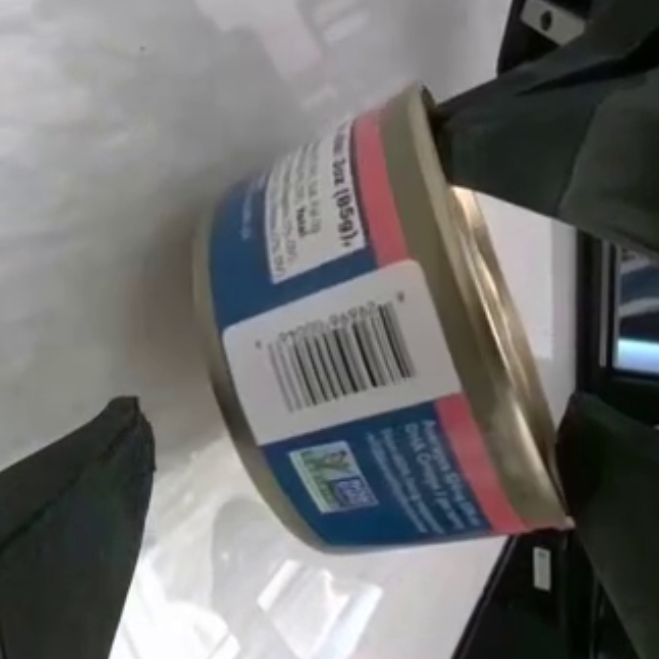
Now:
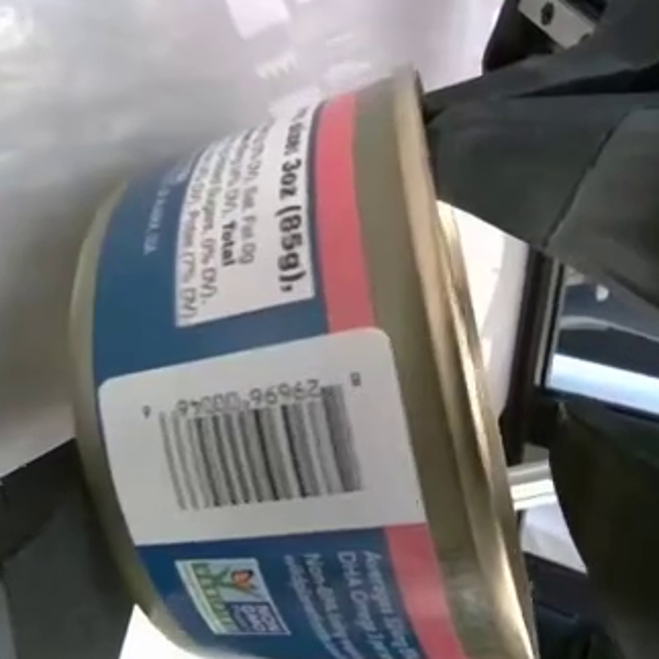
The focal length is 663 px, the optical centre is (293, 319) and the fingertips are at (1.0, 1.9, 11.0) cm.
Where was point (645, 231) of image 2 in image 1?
[641, 191]
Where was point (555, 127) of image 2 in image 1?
[548, 115]
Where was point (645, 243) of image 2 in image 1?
[645, 202]
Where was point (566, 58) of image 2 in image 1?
[556, 58]
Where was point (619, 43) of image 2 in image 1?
[600, 39]
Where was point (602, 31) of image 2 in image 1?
[588, 30]
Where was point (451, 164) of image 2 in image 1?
[465, 154]
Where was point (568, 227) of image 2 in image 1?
[572, 195]
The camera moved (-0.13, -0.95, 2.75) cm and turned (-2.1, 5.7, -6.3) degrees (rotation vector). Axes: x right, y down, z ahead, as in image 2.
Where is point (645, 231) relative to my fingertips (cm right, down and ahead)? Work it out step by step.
Same point in image 1: (641, 191)
Lens distortion: small
With the camera's turn undone = (641, 191) rotated by (2.1, -5.7, 6.3) degrees = (575, 206)
Disparity in x = 575 - 645 = -70 px
Pixels from centre = 575 - 293 = 282 px
Depth = (focal length * move right - pixels from centre * move ahead) / disparity = (663 * (-0.13) - 282 * 2.75) / (-70) = (-86.19 - 775.5) / (-70) = -861.69 / (-70) = 12.3 cm
Right of the camera = (x - centre x) * depth / focal length = (645 - 293) * 12.3 / 663 = 6.5 cm
Down from the camera = (y - centre y) * depth / focal length = (231 - 319) * 12.3 / 663 = -1.6 cm
Offset = (right, down, depth) - fingertips = (6.5, -1.6, 12.3) - (1.0, 1.9, 11.0) = (5.5, -3.5, 1.3) cm
Is that point where the fingertips would close? no
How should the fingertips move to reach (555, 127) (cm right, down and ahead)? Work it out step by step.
Same point in image 1: (548, 115)
Lens distortion: small
With the camera's turn undone = (548, 115) rotated by (2.1, -5.7, 6.3) degrees = (499, 121)
Disparity in x = 499 - 555 = -56 px
Pixels from centre = 499 - 293 = 206 px
Depth = (focal length * move right - pixels from centre * move ahead) / disparity = (663 * (-0.13) - 206 * 2.75) / (-56) = (-86.19 - 566.5) / (-56) = -652.69 / (-56) = 11.7 cm
Right of the camera = (x - centre x) * depth / focal length = (555 - 293) * 11.7 / 663 = 4.6 cm
Down from the camera = (y - centre y) * depth / focal length = (127 - 319) * 11.7 / 663 = -3.4 cm
Offset = (right, down, depth) - fingertips = (4.6, -3.4, 11.7) - (1.0, 1.9, 11.0) = (3.6, -5.3, 0.7) cm
Is that point where the fingertips would close? no
